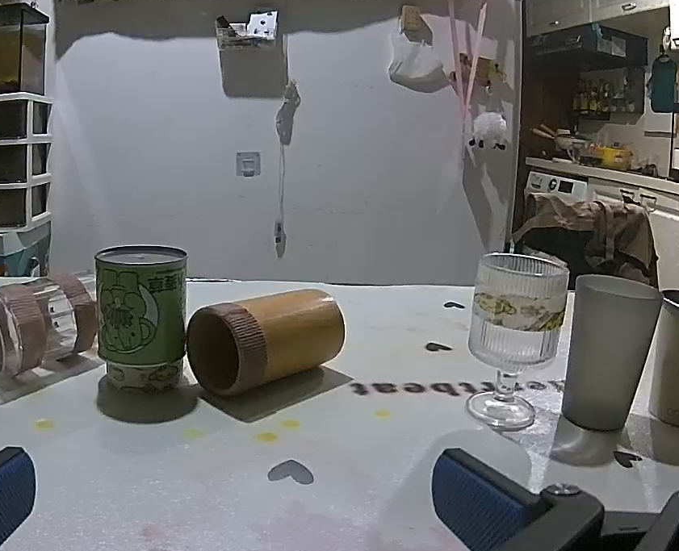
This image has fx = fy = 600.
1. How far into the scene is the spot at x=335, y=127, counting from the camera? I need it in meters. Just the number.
1.377
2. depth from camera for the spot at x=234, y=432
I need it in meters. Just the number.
0.408
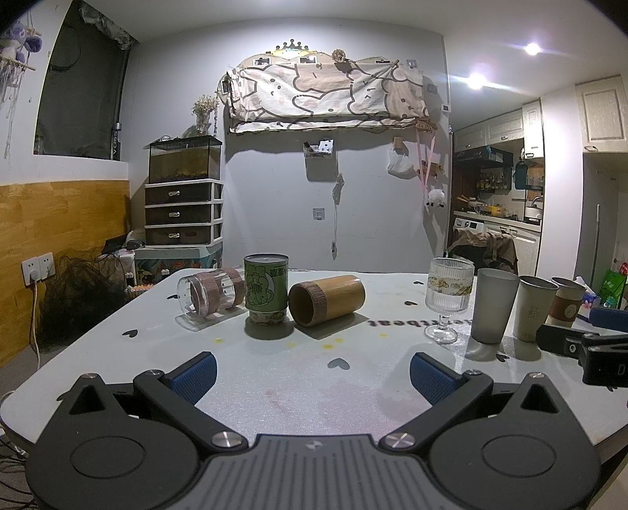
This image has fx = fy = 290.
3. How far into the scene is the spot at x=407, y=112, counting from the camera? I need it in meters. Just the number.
1.161
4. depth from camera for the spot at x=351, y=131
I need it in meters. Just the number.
1.238
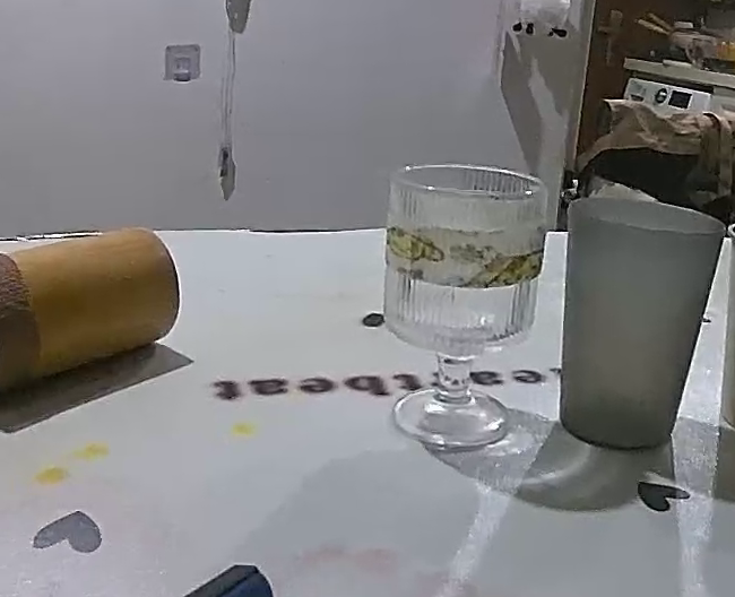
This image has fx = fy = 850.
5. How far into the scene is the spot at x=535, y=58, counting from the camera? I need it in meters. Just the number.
1.357
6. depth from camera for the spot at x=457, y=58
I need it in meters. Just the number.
1.343
